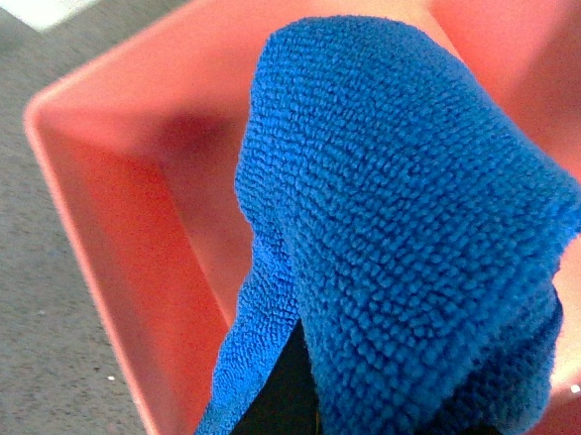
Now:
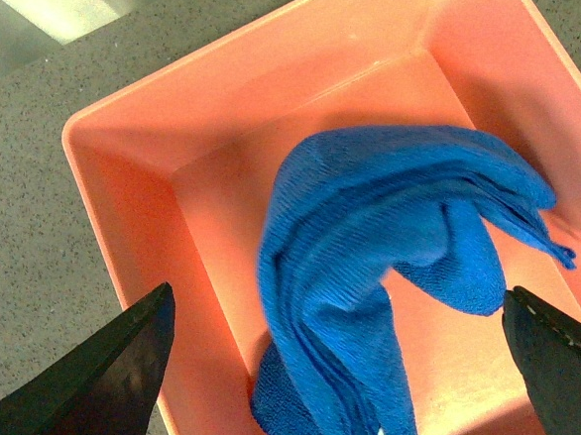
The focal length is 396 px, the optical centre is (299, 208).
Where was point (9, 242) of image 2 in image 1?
out of view
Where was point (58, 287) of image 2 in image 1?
[46, 289]
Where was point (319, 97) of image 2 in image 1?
hidden
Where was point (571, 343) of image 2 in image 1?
on the gripper
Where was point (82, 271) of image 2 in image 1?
[71, 271]
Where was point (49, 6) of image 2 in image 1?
out of view
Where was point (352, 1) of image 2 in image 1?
out of view
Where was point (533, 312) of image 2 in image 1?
on the gripper
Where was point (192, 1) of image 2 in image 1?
out of view
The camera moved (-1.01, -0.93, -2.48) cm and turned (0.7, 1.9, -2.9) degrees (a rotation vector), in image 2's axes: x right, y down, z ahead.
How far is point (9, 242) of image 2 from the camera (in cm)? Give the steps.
Same point in image 1: out of view, so can't triangulate
Depth by eye ≈ 31.8 cm
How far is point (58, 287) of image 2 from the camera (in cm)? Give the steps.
Same point in image 1: (46, 289)
Lens distortion: small
Corrected for the turn = (46, 289) rotated by (-0.7, -1.9, 2.9) degrees = (22, 282)
Disparity in x = 22 − 58 = -36 px
Pixels from centre = 22 − 299 = -277 px
Depth = (focal length × move right − pixels from centre × move ahead) ÷ disparity = (396 × (-1.01) − (-277) × (-2.48)) ÷ (-36) = (-399.96 − 686.96) ÷ (-36) = -1086.92 ÷ (-36) = 30.2 cm
